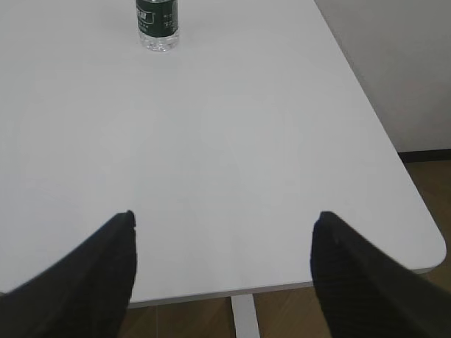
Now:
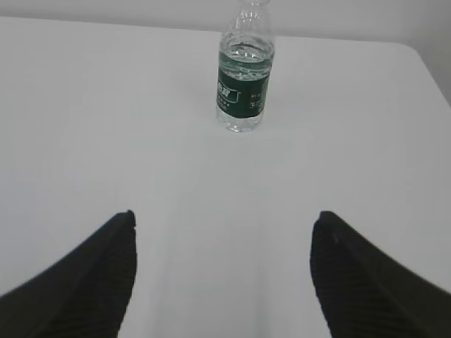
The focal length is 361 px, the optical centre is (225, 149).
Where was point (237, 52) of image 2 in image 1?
out of view
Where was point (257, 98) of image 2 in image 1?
[169, 18]
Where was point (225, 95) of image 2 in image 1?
[143, 18]
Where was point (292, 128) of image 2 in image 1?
[204, 45]
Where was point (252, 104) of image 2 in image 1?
[166, 23]
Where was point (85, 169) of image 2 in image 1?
[35, 86]
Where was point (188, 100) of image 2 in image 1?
[115, 30]
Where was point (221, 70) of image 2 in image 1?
out of view
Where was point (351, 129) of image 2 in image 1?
[250, 41]
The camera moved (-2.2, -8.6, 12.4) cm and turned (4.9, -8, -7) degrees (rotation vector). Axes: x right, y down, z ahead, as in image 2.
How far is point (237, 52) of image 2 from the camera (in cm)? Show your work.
In image 1: out of view, so can't triangulate
Depth ≈ 37.3 cm
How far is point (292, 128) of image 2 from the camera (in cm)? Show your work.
In image 1: (204, 45)
Lens distortion: small
With the camera's turn undone = (204, 45) rotated by (-4.9, 8, 7) degrees = (265, 79)
Disparity in y = 79 - 128 = -49 px
Pixels from centre = 79 - 149 = -70 px
Depth = (focal length · move down - pixels from centre · move ahead) / disparity = (361 · (-8.6) - (-70) · 12.4) / (-49) = (-3104.6 - (-868)) / (-49) = -2236.6 / (-49) = 45.6 cm
